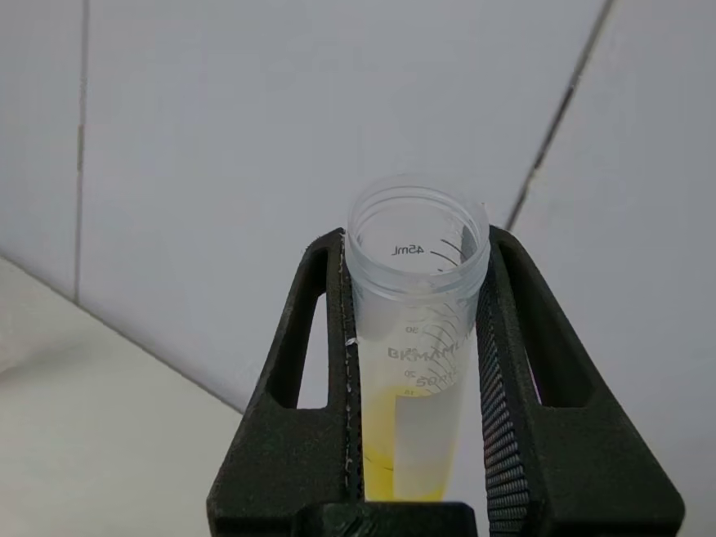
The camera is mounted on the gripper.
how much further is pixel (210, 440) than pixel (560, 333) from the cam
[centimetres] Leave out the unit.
35.3
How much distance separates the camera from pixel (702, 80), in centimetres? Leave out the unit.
28.3
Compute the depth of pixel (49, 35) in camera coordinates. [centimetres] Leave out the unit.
48.5
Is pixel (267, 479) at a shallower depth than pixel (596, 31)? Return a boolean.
True
